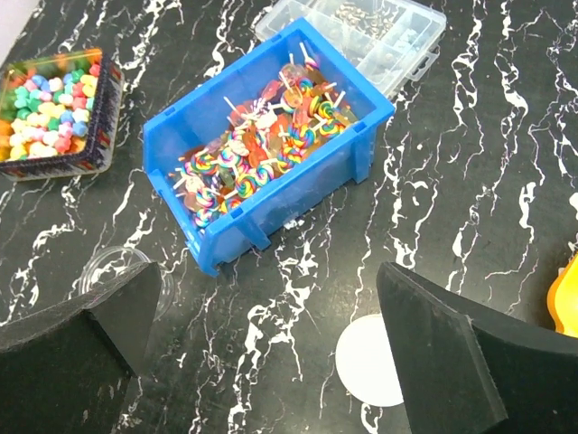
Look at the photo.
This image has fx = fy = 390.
- Judging by depth only, is point column 546, row 303 nearer to the viewer than point column 53, row 64?
- yes
- Has point column 113, row 79 got more than 300mm of space between it and the camera?
- yes
- Say how far point column 113, row 79 is from point column 501, row 67. A rough figure will do.
- about 511mm
- camera to point column 452, row 317 distance pls
A rough figure will do.
- about 90mm
- Depth of point column 255, row 408 from the viewer? A rough figure will do.
- about 398mm
- Checking: how far is point column 342, row 162 from my camera right now? A rough figure will do.
- about 405mm
